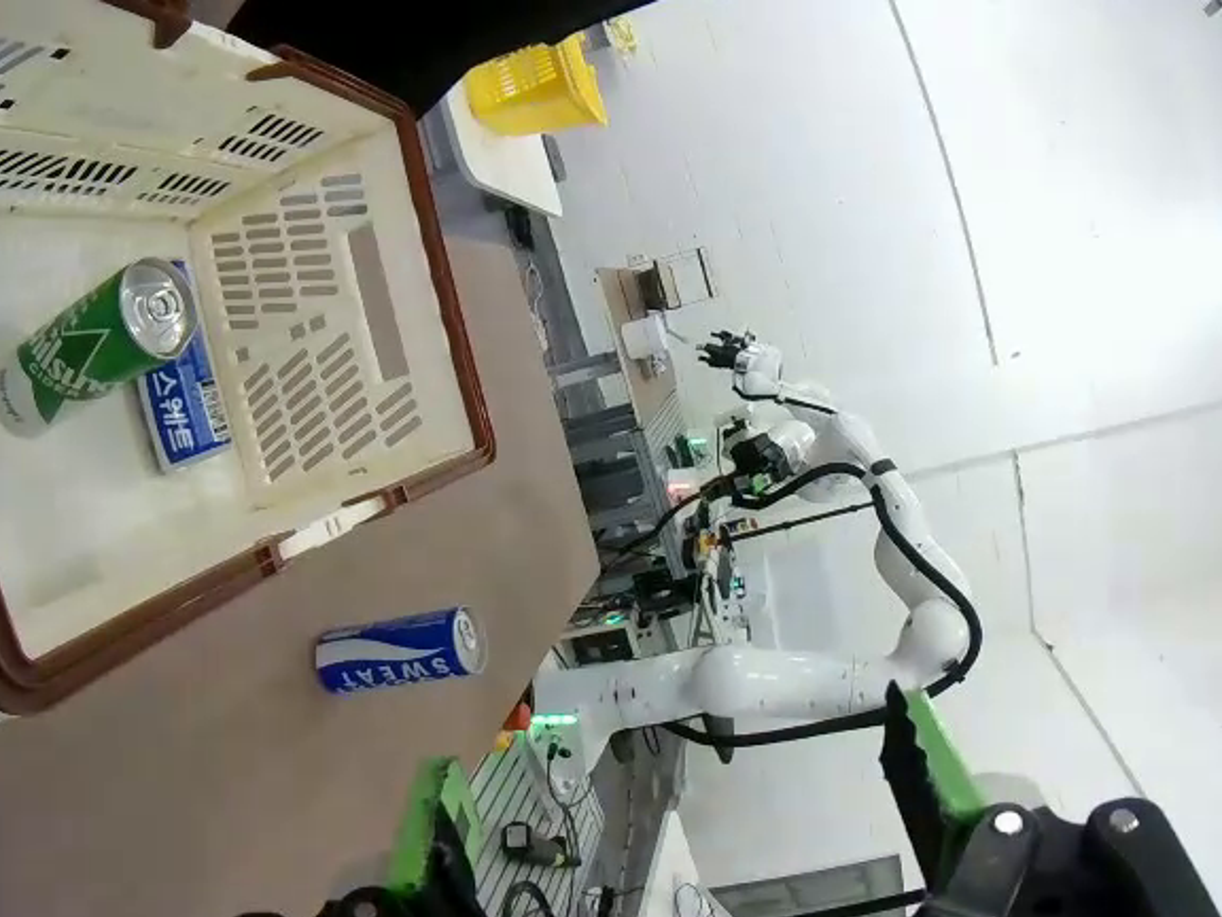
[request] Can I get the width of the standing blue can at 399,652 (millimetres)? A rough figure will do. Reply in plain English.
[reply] I'd put it at 47 millimetres.
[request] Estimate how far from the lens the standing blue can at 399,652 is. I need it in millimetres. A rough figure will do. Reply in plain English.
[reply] I'd estimate 546 millimetres.
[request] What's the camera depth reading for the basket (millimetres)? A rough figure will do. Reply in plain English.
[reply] Depth: 494 millimetres.
